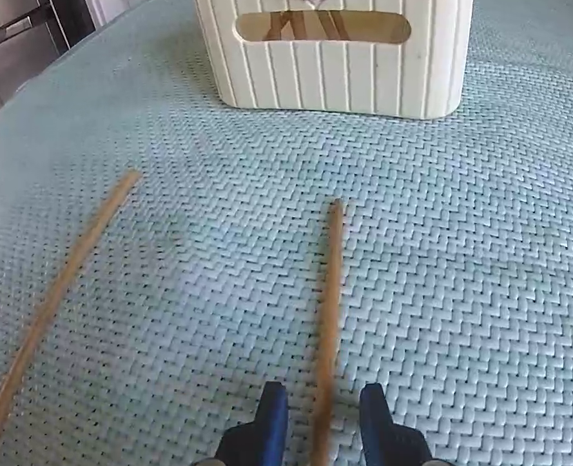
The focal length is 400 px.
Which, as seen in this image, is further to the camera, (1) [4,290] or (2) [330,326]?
(1) [4,290]

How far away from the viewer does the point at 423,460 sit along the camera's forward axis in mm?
75

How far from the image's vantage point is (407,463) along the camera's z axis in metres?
0.075

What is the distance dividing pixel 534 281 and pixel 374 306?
70 millimetres

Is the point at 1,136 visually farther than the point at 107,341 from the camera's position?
Yes

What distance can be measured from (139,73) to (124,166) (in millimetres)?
157

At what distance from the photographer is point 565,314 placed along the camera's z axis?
0.422 feet

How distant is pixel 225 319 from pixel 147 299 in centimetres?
3.8

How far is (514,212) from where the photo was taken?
0.167 meters

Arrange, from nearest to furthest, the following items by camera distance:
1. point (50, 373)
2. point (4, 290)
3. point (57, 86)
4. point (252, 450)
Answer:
point (252, 450) < point (50, 373) < point (4, 290) < point (57, 86)

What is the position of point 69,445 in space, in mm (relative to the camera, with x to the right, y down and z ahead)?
(-88, 78, 121)

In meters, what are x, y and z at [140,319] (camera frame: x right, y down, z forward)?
(-0.062, 0.035, 0.155)

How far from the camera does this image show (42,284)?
0.595 ft

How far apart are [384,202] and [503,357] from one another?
0.288 ft

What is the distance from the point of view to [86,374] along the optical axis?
0.466 feet

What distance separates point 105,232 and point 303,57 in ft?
0.470

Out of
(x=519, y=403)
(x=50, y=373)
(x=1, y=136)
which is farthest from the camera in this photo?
(x=1, y=136)

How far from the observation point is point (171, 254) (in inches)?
6.93

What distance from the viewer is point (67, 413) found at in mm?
131

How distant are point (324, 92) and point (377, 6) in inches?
2.55

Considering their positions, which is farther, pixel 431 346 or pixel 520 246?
pixel 520 246

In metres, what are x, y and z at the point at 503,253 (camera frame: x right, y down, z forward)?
(0.093, 0.007, 0.154)

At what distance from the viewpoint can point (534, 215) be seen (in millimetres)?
164
